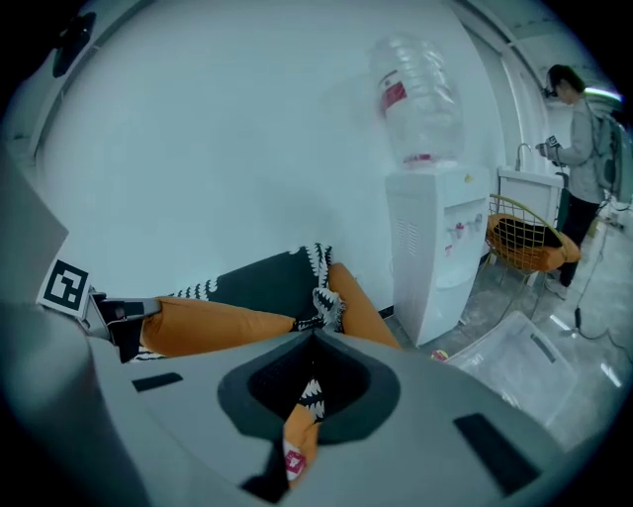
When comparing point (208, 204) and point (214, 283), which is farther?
point (214, 283)

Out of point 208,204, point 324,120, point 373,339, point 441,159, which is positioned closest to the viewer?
point 373,339

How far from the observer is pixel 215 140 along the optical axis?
38.4 cm

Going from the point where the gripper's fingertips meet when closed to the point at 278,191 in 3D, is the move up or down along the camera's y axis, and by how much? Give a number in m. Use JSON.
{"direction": "up", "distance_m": 0.288}

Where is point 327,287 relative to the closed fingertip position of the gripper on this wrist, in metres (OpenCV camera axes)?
(0.044, 0.062, 0.443)

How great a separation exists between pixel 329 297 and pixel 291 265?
19.5 cm

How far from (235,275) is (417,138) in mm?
809

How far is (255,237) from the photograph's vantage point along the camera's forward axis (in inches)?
21.87

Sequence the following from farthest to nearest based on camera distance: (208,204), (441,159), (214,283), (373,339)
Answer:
(214,283)
(208,204)
(441,159)
(373,339)

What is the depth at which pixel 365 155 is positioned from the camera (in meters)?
0.49

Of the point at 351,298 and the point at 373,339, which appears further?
the point at 351,298

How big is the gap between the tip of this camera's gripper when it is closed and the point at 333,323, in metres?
0.35

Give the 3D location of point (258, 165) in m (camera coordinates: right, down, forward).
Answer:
(-0.207, -0.318, 0.454)

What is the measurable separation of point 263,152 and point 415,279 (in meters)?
0.75

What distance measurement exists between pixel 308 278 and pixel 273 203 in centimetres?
30.8

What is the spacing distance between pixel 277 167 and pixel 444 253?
657mm

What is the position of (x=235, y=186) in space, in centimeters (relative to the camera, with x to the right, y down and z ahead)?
(-29.5, -25.3, 46.8)

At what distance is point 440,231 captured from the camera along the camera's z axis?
0.36 m

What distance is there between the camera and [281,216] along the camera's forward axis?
21.29 inches

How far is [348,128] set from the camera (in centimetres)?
44.1

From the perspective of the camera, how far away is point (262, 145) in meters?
0.43

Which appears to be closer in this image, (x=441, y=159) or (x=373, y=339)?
(x=373, y=339)

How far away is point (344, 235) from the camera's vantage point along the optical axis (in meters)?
0.61

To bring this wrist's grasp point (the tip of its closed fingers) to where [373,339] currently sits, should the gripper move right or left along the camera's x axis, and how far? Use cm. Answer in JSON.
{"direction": "right", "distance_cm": 12.9}

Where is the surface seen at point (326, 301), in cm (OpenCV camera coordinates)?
(2.8, 14.0, 45.6)

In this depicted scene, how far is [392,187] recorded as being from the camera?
50.8cm

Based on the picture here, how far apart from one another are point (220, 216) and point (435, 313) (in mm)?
968
